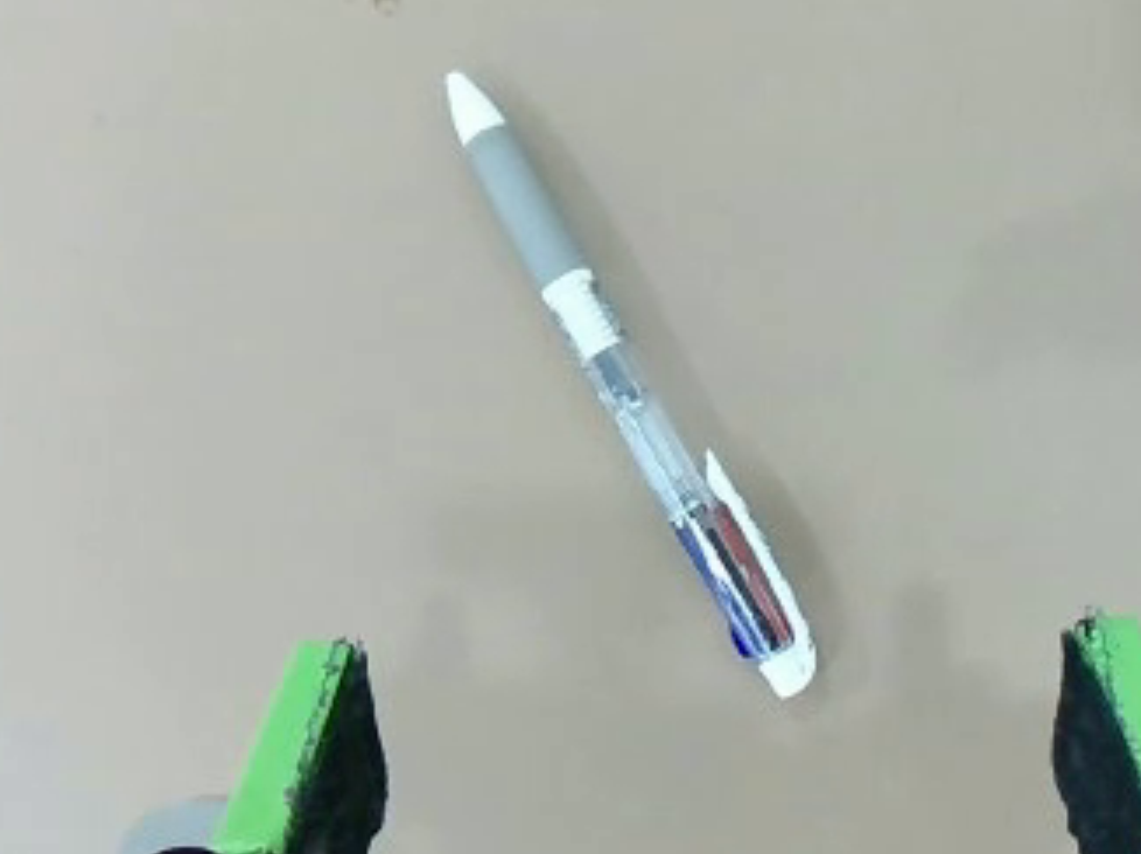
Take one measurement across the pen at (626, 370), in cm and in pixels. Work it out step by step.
Actual span ~ 13.8 cm
Endpoints: (462, 76), (803, 687)
Apparent span = sqrt((803 - 462)**2 + (687 - 76)**2) = 700 px
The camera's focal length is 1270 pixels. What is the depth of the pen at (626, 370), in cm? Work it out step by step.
Distance = focal length * actual span / apparent span = 1270 * 13.8 / 700 = 25.0 cm
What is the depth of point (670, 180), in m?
0.252
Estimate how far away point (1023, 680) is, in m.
0.232
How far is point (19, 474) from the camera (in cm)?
26.7
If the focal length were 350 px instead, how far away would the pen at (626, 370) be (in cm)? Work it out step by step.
Distance = focal length * actual span / apparent span = 350 * 13.8 / 700 = 6.9 cm
